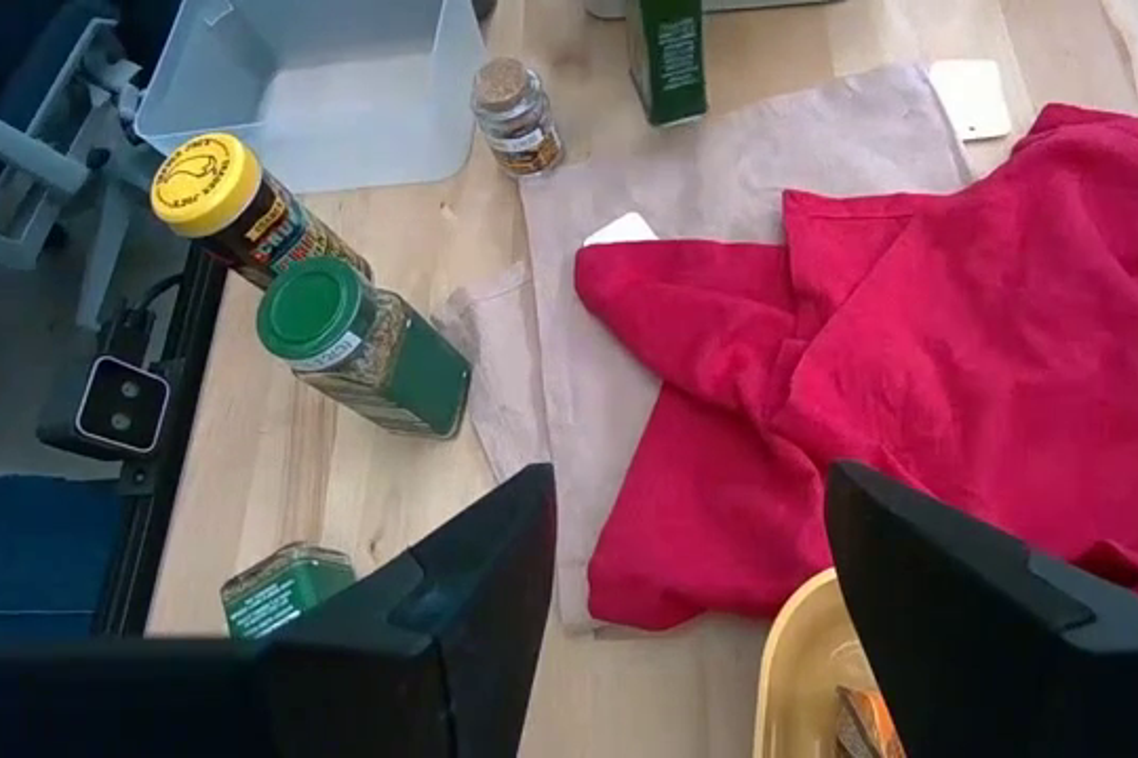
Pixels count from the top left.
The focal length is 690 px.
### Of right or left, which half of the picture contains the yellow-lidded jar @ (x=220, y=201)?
left

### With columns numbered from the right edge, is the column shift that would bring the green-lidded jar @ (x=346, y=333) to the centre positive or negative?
negative

